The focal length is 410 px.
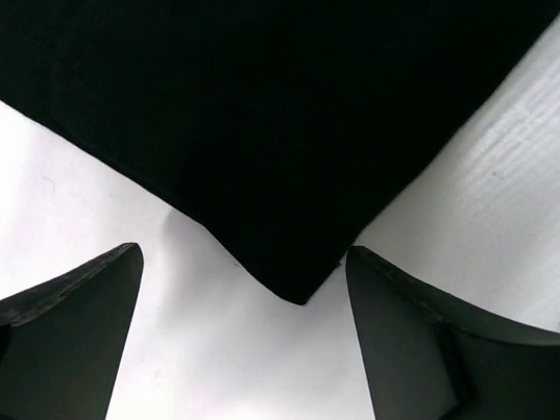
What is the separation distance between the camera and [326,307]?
16.3 cm

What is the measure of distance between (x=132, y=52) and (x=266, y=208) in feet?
0.23

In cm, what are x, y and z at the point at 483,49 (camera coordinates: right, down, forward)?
(5.5, -4.3, 11.2)

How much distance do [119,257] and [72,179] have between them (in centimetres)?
6.3

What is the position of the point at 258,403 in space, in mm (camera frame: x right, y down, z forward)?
(-11, 92, 193)

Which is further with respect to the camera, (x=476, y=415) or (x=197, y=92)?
(x=197, y=92)

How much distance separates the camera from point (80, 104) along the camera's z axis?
0.472ft

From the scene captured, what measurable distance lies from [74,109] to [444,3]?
126 mm

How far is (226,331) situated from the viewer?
18.0 centimetres

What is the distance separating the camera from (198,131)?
5.48 inches

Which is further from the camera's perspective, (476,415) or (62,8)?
(62,8)

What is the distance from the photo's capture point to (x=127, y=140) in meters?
0.15

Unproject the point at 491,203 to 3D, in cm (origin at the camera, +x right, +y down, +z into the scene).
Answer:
(6.7, -0.2, 13.3)

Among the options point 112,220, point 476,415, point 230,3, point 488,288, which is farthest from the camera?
point 112,220

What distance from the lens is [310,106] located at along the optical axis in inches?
5.03

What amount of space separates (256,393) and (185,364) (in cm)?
3.7

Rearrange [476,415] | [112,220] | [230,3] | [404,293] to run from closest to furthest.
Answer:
[476,415], [404,293], [230,3], [112,220]

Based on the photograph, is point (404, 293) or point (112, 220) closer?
point (404, 293)

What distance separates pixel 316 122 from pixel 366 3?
0.04m

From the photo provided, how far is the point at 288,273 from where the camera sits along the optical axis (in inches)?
5.95

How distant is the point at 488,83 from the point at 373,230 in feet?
0.19

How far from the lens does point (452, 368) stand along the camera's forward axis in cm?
7.2

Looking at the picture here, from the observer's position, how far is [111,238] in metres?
0.17
